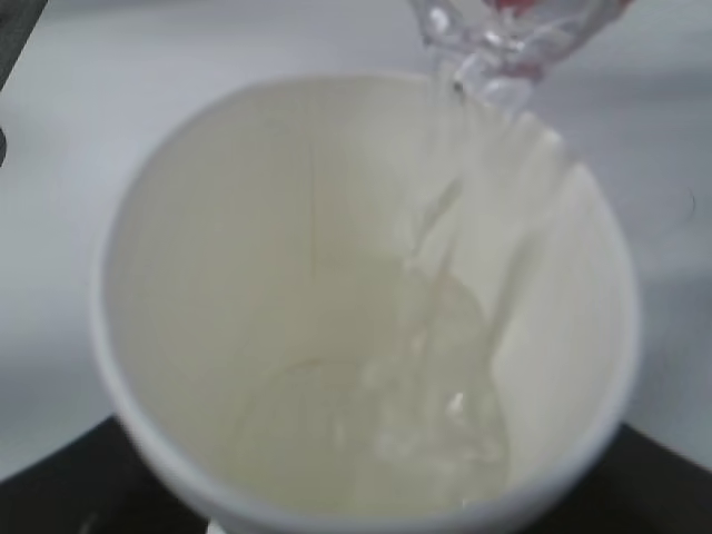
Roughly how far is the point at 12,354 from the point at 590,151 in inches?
11.20

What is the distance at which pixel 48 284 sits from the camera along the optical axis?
262mm

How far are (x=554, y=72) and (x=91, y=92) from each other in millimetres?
289

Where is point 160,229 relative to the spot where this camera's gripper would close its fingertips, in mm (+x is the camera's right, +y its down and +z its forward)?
(-30, -28, -34)

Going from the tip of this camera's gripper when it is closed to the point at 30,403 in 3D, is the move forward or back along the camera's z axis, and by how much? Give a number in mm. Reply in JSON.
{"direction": "forward", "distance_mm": 102}

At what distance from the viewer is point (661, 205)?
249 mm

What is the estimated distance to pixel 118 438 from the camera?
0.077 m

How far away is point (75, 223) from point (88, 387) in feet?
0.326

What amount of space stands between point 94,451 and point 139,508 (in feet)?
0.046

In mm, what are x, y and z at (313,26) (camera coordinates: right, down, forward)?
(-31, -152, 379)

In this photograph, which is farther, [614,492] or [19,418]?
[19,418]

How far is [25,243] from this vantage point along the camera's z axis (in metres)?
0.280

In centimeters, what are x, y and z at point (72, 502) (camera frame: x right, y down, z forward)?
(-3.2, 2.9, 6.2)

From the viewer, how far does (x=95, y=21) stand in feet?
1.362

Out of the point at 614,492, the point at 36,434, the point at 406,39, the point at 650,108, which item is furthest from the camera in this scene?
the point at 406,39

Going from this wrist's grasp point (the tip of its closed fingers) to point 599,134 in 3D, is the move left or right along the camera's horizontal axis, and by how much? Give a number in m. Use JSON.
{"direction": "right", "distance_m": 0.125}

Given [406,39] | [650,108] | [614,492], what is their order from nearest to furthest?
1. [614,492]
2. [650,108]
3. [406,39]

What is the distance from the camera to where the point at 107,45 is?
0.392 meters

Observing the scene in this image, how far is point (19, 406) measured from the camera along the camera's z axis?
22.3cm

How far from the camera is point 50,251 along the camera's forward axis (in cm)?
27.5

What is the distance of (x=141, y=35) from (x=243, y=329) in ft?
1.138

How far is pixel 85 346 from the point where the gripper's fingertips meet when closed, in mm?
165

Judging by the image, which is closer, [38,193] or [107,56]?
[38,193]

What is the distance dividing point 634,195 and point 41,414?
0.272 m

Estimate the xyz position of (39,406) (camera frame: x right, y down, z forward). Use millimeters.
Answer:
(-129, 64, 222)

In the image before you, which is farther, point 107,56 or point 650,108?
point 107,56

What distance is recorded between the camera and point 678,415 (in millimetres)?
192
